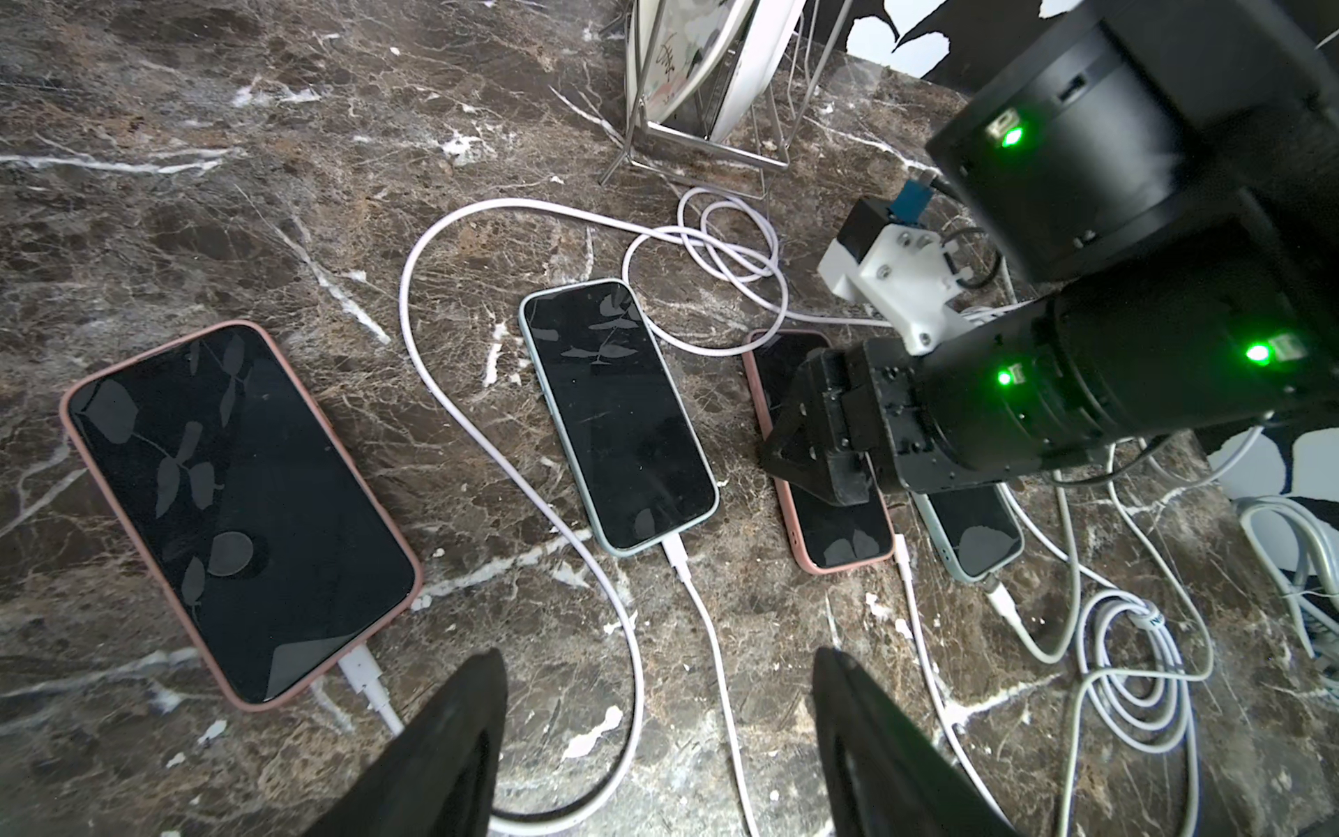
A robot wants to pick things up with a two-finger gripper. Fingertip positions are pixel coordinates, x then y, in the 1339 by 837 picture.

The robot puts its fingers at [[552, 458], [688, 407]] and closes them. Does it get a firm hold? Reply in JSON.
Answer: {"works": true}

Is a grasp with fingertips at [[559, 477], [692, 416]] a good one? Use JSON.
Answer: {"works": true}

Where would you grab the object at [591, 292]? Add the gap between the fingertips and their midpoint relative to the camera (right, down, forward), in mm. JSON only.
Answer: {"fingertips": [[554, 468], [693, 418]], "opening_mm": 90, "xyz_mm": [-16, 19, 271]}

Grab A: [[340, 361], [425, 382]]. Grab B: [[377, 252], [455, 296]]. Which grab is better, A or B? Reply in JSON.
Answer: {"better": "B", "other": "slips"}

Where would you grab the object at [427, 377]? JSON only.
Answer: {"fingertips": [[378, 310], [435, 317]]}

